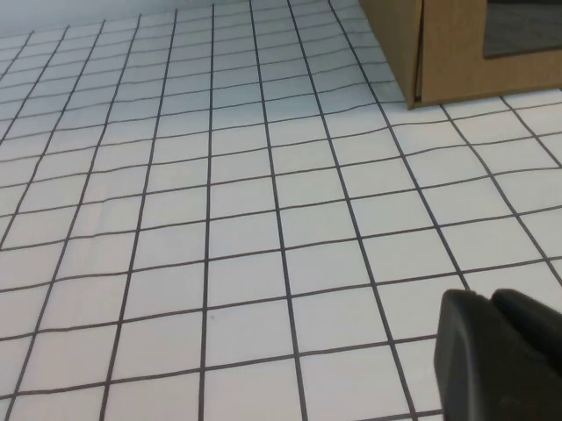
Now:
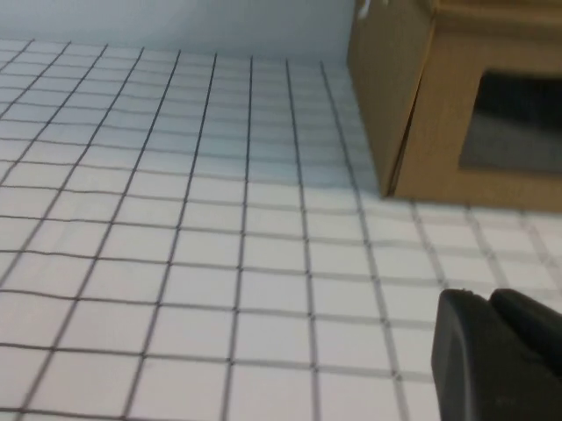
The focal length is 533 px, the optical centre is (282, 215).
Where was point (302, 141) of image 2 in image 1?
[316, 71]
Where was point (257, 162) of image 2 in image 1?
[274, 102]
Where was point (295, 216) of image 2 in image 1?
[323, 145]
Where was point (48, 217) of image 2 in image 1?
[82, 199]
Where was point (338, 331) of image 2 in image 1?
[386, 251]
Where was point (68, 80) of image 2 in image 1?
[74, 64]
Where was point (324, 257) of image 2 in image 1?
[359, 181]
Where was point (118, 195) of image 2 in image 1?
[144, 164]
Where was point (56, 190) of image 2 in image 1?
[84, 173]
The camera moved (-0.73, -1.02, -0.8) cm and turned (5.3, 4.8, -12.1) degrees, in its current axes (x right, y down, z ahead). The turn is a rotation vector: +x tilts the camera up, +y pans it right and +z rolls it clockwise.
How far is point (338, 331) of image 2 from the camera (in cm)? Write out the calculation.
Same point in image 1: (386, 251)
Lens distortion: small
With the camera's turn undone = (386, 251) rotated by (-5.3, -4.8, 12.1) degrees = (327, 316)
Disparity in y = 316 - 331 = -15 px
Pixels from centre = 316 - 215 = 101 px
Depth = (focal length * move down - pixels from centre * move ahead) / disparity = (533 * (-1.02) - 101 * (-0.8)) / (-15) = (-543.66 - (-80.8)) / (-15) = -462.86 / (-15) = 30.9 cm
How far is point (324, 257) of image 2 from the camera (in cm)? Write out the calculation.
Same point in image 1: (359, 181)
Lens distortion: small
With the camera's turn undone = (359, 181) rotated by (-5.3, -4.8, 12.1) degrees = (314, 242)
Disparity in y = 242 - 257 = -15 px
Pixels from centre = 242 - 215 = 27 px
Depth = (focal length * move down - pixels from centre * move ahead) / disparity = (533 * (-1.02) - 27 * (-0.8)) / (-15) = (-543.66 - (-21.6)) / (-15) = -522.06 / (-15) = 34.8 cm
